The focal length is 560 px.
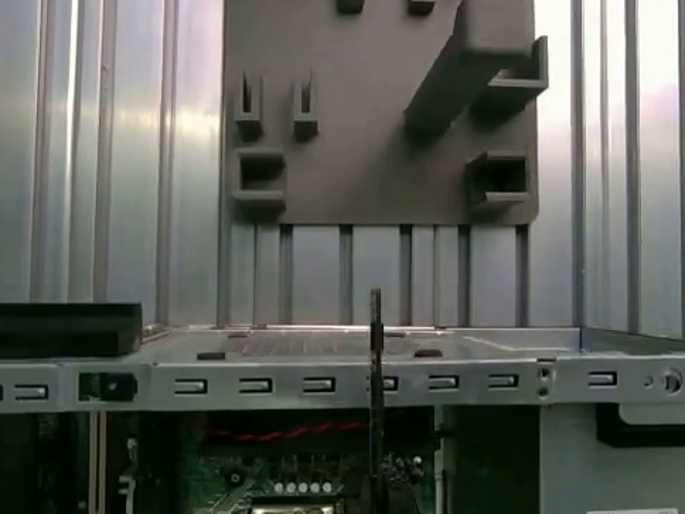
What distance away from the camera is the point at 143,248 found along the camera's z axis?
14.09 inches

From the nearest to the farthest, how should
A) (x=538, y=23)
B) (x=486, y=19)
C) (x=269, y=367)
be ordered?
(x=269, y=367)
(x=486, y=19)
(x=538, y=23)

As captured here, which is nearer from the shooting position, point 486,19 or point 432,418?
point 486,19

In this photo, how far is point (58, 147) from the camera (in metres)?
0.358

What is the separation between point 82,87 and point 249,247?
149 millimetres

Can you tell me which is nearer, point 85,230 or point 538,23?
point 85,230

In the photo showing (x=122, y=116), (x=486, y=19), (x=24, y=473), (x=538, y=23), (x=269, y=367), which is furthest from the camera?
(x=538, y=23)

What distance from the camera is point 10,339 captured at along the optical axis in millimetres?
208

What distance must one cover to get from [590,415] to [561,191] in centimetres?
20.3

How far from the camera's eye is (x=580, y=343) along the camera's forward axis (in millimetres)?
364

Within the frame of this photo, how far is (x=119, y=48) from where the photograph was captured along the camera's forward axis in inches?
14.37

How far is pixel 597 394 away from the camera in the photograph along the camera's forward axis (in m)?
0.203

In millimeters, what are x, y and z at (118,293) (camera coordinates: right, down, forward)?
(-143, 23, 355)

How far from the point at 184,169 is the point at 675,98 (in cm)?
33.9

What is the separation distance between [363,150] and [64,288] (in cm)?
21.0

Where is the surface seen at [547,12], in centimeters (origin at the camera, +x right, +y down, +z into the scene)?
(14.1, -16.9, 38.7)

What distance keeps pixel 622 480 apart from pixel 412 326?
17.0cm

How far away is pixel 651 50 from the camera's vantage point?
1.283ft

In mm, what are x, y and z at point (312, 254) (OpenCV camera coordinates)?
(-20, -2, 365)

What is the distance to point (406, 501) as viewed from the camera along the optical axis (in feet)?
0.446

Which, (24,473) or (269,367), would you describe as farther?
(24,473)

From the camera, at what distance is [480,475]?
291 millimetres

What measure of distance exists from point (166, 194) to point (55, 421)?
155 mm
